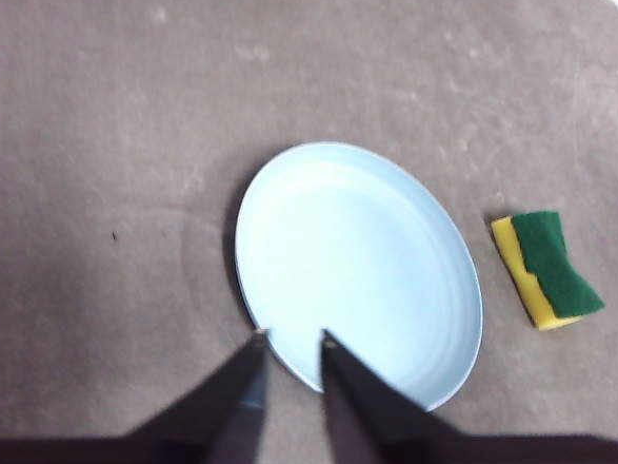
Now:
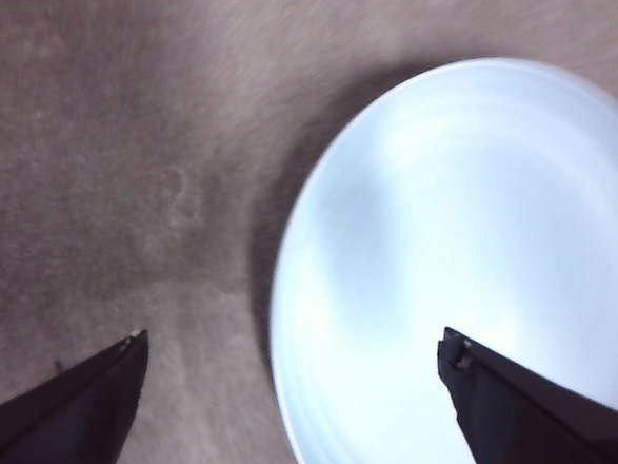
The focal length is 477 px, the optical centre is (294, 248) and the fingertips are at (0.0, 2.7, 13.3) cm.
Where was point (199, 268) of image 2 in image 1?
[197, 209]
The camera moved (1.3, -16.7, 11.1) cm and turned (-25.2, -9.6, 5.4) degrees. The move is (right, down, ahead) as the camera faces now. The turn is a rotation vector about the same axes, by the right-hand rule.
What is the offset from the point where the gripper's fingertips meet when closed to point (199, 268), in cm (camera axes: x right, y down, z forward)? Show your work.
Match in image 1: (197, 209)
Lens distortion: small
With the camera's turn undone = (197, 209) rotated by (25.2, 9.6, -5.4) degrees = (257, -15)
Shift in y = -15 - 268 = -283 px
Pixels from centre = -15 - 248 = -263 px
Depth = (focal length * move down - pixels from centre * move ahead) / shift = (477 * (-16.7) - (-263) * 11.1) / (-283) = (-7965.9 - (-2919.3)) / (-283) = -5046.6 / (-283) = 17.8 cm
Right of the camera = (x - centre x) * depth / focal length = (199 - 294) * 17.8 / 477 = -3.5 cm
Down from the camera = (y - centre y) * depth / focal length = (268 - 248) * 17.8 / 477 = 0.7 cm
From the fingertips = (right, down, depth) - fingertips = (-3.5, 0.7, 17.8) - (0.0, 2.7, 13.3) = (-3.5, -2.0, 4.5) cm
If I closed now, would that point be between the fingertips? no
